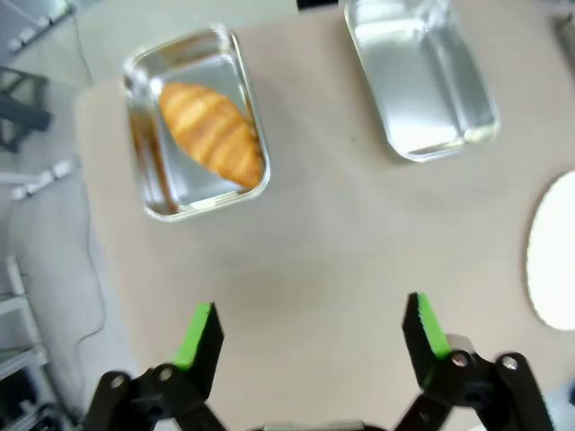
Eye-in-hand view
How far into the scene is the bread located at (211,134), counting from the camera? (in mm)
299 millimeters
In the actual world, the container located at (187,169) is how far from the bread located at (211,134)? (in mm)
65 millimeters
am i right that the spot at (329,285) is further from camera than the spot at (14,234)
No
How far apart are the spot at (384,244) and the spot at (388,228) in real space, point to point? (in mm)
18 millimeters
What is the distance between the camera and the spot at (384,244)? (in mm)
342 millimeters
how far away is the container located at (187,169) from the camera in this shot
(in mm)
345 millimeters
Checking: how far is the spot at (153,142) from the spot at (490,17)? (in mm)
466 millimeters
